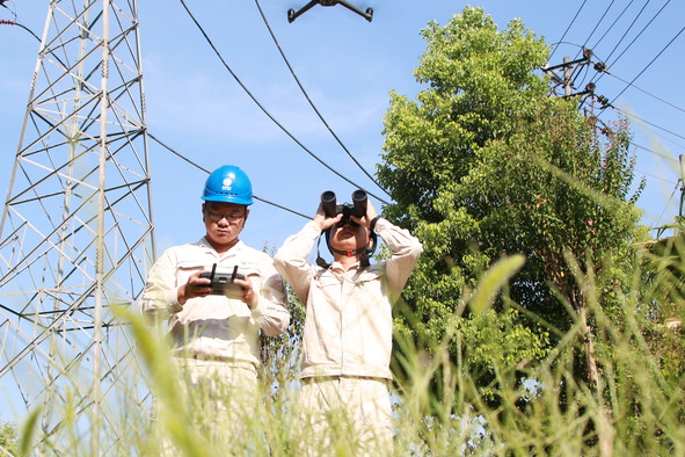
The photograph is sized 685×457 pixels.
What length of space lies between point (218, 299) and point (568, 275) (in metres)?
12.6

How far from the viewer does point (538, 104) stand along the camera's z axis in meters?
16.8

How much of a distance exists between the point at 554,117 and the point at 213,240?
42.8 feet

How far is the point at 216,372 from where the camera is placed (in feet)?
6.44

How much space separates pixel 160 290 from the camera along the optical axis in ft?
11.6

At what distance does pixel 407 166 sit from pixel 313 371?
1416 centimetres

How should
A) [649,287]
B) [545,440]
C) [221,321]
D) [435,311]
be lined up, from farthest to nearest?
[435,311]
[221,321]
[649,287]
[545,440]

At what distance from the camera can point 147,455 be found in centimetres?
144

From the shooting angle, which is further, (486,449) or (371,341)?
(371,341)

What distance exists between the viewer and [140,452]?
5.32ft

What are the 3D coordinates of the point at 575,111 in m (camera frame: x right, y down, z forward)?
(4.49, -2.24, 17.19)

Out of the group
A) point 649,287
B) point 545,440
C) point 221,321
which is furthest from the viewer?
point 221,321

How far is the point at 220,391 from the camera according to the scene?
6.19 feet

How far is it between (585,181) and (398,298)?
13.1 meters

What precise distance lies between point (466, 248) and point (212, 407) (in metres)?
14.3

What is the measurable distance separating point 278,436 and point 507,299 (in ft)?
1.78

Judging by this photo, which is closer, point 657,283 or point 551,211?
point 657,283

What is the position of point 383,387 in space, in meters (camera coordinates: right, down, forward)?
(0.17, 0.68, 3.70)

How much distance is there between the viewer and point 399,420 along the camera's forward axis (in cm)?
189

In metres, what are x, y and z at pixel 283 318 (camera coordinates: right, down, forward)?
(-0.26, 0.40, 3.87)

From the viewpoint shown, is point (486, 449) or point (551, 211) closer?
point (486, 449)

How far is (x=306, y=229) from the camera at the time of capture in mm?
4038

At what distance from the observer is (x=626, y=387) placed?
1.72 metres
